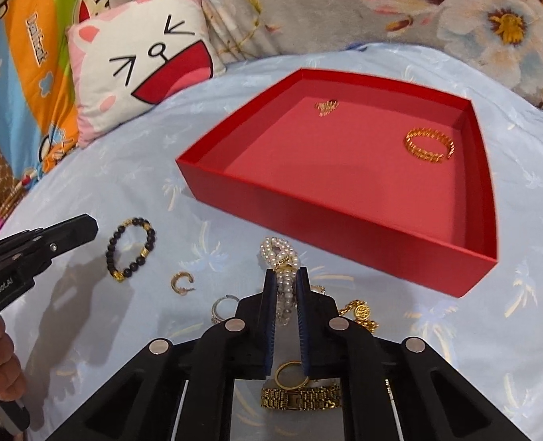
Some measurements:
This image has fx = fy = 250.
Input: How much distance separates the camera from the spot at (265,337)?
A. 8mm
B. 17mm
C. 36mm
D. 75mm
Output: D
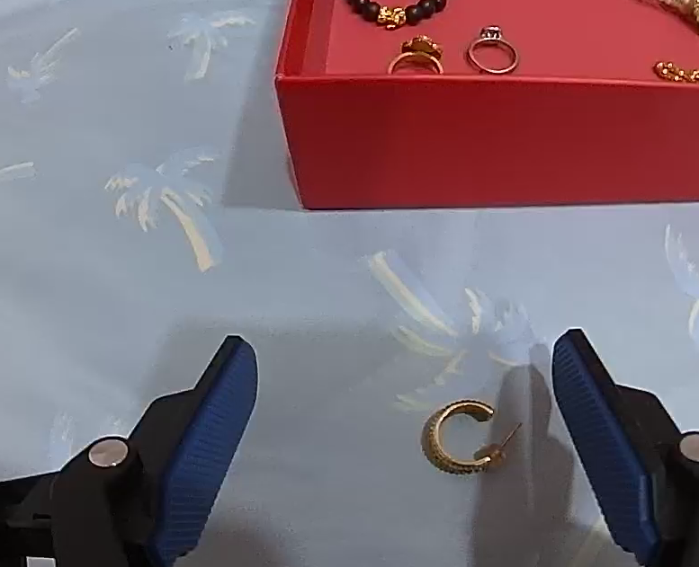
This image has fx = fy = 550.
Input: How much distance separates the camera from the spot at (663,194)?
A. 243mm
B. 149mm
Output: B
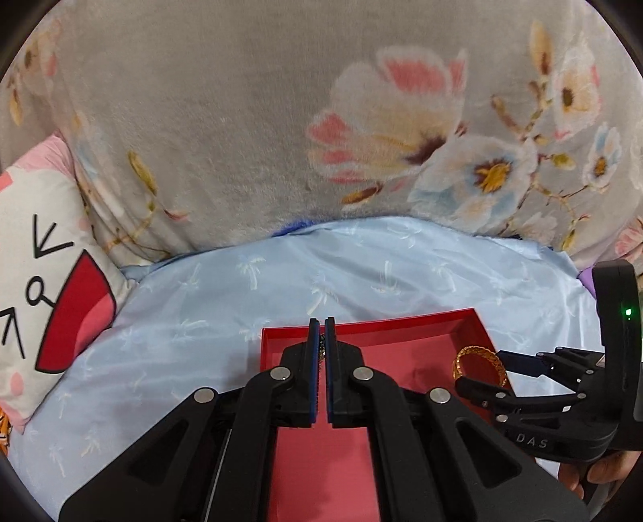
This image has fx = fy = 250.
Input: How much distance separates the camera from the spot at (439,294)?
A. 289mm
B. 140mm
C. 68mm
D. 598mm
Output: A
